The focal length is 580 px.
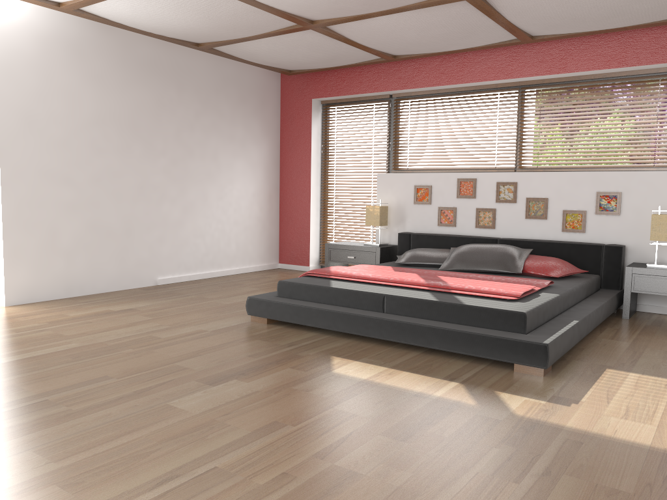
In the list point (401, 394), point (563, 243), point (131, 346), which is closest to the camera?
point (401, 394)

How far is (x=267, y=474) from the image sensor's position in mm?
1961

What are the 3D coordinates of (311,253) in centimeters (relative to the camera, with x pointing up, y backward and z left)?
(-4, -718, 27)

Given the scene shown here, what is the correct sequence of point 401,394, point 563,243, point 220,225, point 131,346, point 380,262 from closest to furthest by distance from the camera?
point 401,394 < point 131,346 < point 563,243 < point 380,262 < point 220,225

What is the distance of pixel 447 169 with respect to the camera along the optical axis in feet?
20.5

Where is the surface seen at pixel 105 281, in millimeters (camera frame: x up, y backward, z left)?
(-296, -5417, 2141)

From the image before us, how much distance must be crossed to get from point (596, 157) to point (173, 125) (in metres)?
4.16

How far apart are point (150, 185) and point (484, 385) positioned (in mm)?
4054

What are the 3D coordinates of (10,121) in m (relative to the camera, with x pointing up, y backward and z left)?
(1.03, -4.62, 2.59)

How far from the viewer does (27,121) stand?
4.73m

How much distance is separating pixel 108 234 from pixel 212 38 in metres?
2.05

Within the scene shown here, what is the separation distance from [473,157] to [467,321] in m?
3.01

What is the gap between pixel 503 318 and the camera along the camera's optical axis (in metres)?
3.33

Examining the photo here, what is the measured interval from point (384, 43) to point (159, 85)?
227 cm

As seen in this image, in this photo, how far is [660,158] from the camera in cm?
505

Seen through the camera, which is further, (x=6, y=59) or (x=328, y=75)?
(x=328, y=75)

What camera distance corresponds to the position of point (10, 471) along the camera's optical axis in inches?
77.0

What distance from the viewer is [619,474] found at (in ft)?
6.60

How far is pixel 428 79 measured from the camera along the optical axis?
6.08 meters

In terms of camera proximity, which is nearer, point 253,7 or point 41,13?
point 253,7

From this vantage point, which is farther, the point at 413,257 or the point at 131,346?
the point at 413,257

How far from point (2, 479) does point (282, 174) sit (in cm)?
570

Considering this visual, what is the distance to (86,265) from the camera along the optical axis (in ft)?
17.2
